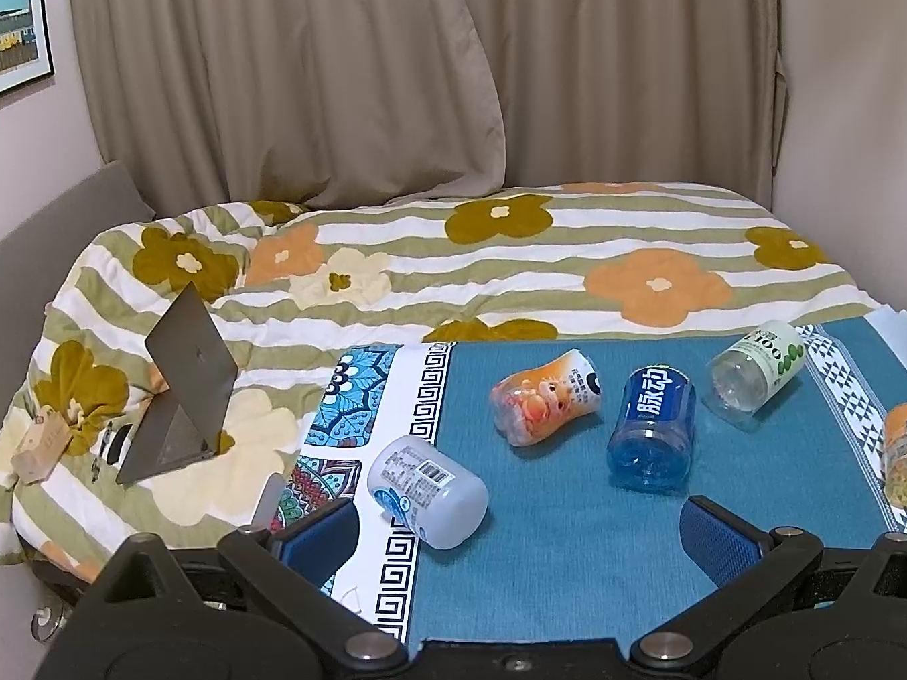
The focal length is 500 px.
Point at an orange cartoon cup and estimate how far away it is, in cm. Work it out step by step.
Pixel: (546, 396)
Edge pixels: (495, 421), (599, 378)
Apparent size = sqrt((599 - 495)**2 + (421 - 378)**2) = 113 px
Real size ~ 9.4 cm
Depth = focal length * real size / apparent size = 500 * 9.4 / 113 = 41.6 cm
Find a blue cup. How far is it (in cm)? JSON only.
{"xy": [654, 433], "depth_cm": 35.3}
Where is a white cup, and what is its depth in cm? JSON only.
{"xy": [427, 491], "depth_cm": 33.0}
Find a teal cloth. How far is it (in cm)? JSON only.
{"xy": [570, 567], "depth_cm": 34.3}
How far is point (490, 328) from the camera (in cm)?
88.7
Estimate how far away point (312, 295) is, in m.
1.02
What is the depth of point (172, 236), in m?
1.07
